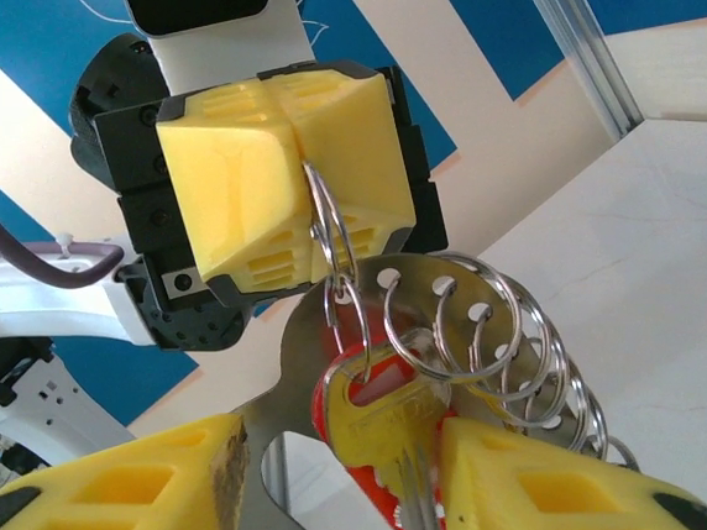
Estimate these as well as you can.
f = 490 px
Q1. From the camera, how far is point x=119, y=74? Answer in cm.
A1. It's about 20.8 centimeters away.

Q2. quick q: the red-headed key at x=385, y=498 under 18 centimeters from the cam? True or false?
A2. true

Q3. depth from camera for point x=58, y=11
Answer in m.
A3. The depth is 0.596 meters.

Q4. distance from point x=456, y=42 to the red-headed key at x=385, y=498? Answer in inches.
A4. About 28.3 inches.

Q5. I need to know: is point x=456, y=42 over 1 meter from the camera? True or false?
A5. false

